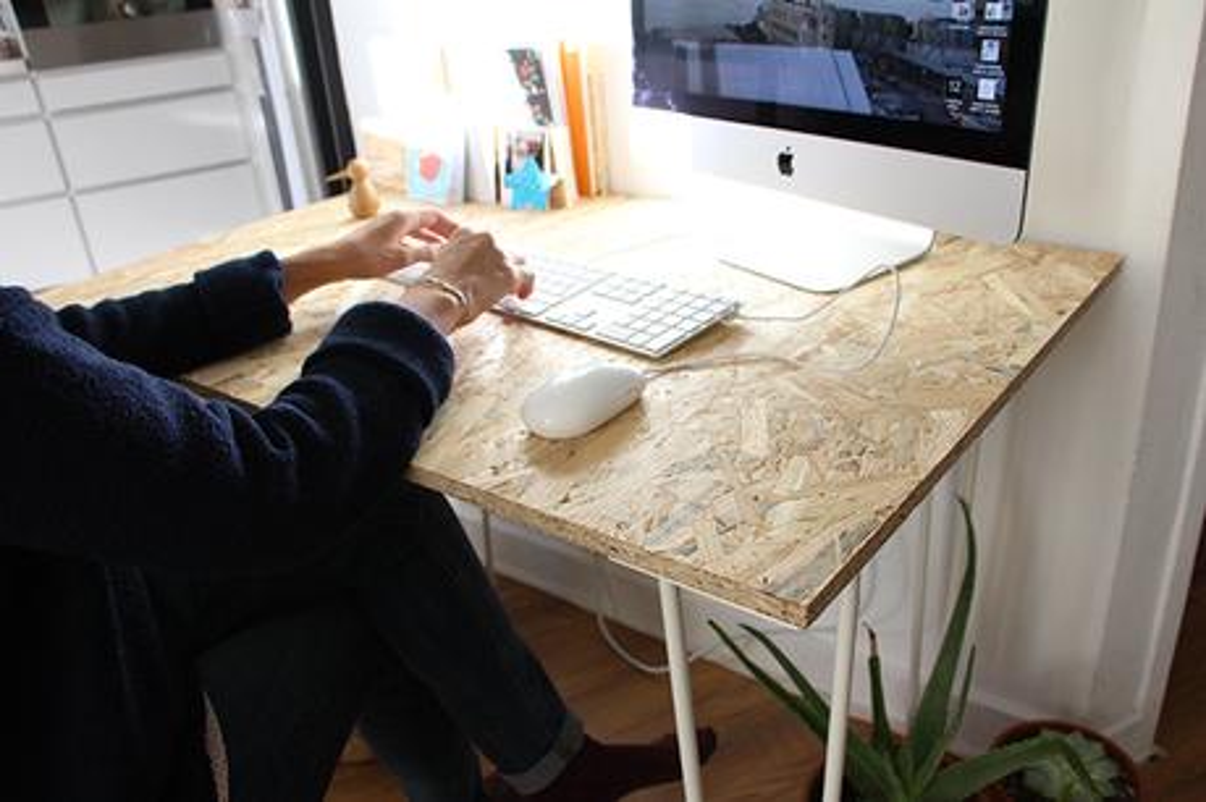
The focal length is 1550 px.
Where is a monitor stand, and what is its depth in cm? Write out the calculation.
Position in the image: (808, 239)
Edge pixels: (701, 216), (924, 255)
Apparent size = √((924 − 701)² + (255 − 216)²) = 226 px
Physical size ≈ 21.8 cm
Depth = focal length × physical size / apparent size = 1550 × 21.8 / 226 = 149.5 cm
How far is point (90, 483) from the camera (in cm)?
100.5
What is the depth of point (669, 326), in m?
1.304
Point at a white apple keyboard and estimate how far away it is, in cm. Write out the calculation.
Position in the image: (614, 307)
Edge pixels: (504, 300), (735, 313)
Apparent size = √((735 − 504)² + (313 − 300)²) = 231 px
Physical size ≈ 20.1 cm
Depth = focal length × physical size / apparent size = 1550 × 20.1 / 231 = 134.9 cm
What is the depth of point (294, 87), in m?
2.010
